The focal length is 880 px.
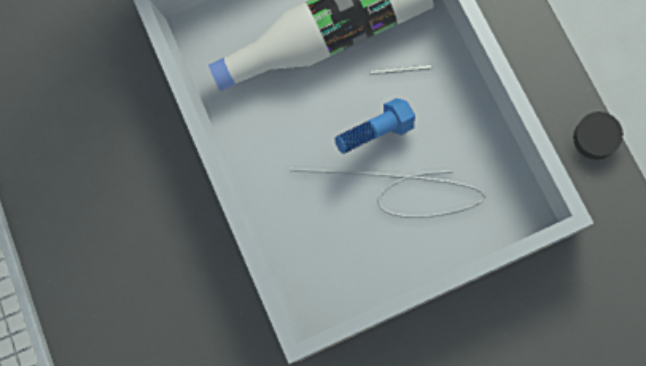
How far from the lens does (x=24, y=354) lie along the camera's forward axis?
88.2 centimetres

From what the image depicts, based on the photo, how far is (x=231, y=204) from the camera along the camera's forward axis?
0.824 m

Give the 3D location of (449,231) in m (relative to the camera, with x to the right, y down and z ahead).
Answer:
(0.125, 0.048, 0.869)

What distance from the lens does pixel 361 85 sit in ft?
2.964

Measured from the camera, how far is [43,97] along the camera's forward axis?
37.13 inches

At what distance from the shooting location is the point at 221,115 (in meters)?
0.915

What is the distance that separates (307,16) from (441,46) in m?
0.145

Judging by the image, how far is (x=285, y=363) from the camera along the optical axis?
0.869 metres

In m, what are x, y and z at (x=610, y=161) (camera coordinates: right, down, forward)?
(0.283, -0.021, 0.866)

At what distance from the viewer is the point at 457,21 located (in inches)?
34.86

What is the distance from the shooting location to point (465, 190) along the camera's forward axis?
874 mm

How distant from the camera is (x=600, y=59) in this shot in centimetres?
170.3

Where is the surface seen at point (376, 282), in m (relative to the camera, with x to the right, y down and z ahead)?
(0.053, 0.098, 0.869)
